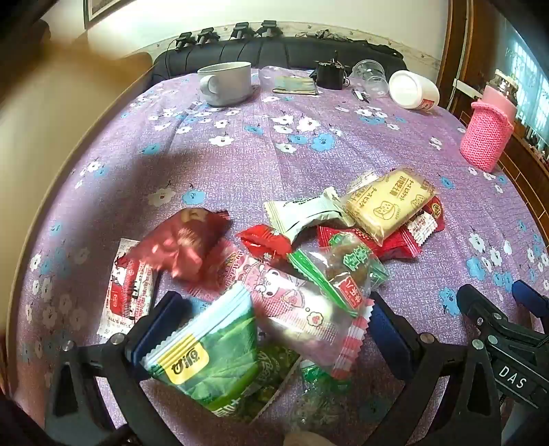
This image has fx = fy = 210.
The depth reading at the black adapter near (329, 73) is 32.8 centimetres.
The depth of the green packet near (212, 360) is 6.5 centimetres.
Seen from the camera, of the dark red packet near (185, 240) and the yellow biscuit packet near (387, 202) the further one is the yellow biscuit packet.
